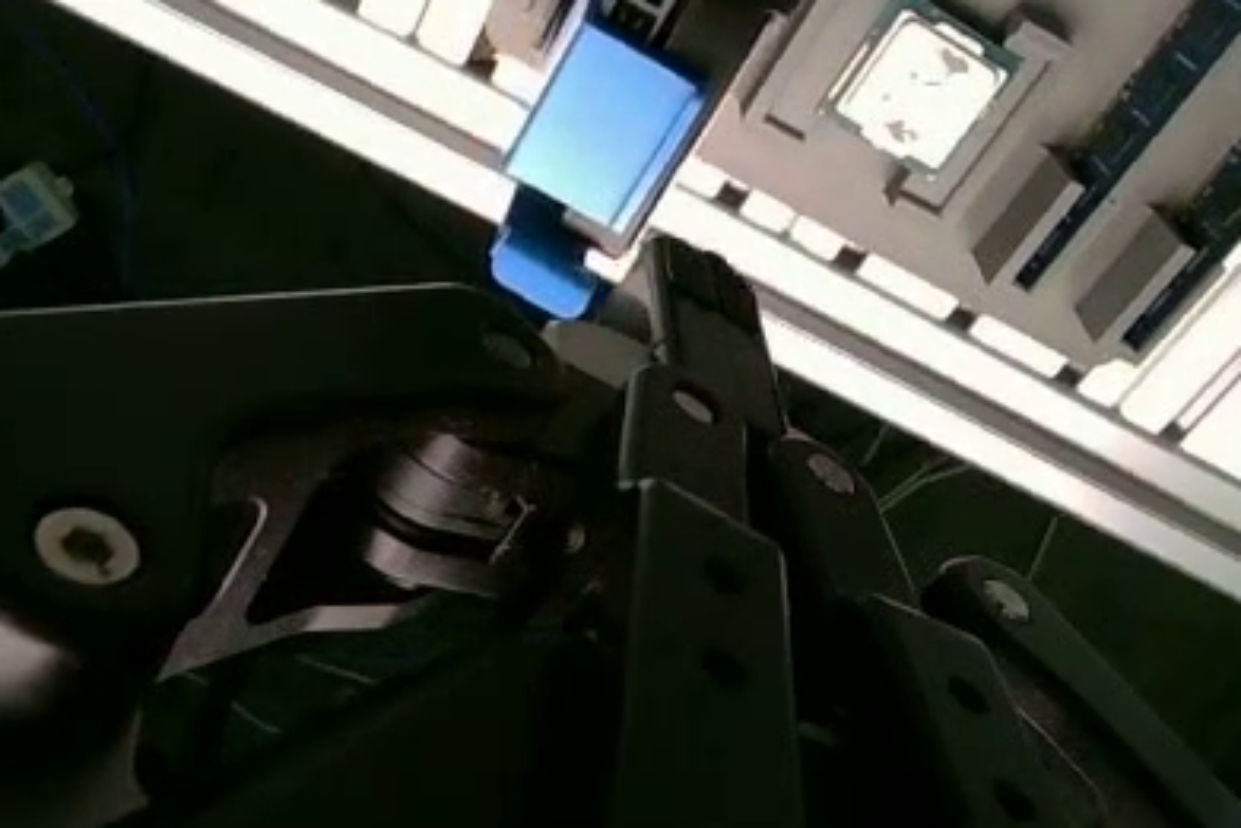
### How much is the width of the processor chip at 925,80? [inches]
~1.4 in.

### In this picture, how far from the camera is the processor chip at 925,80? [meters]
~0.318 m.

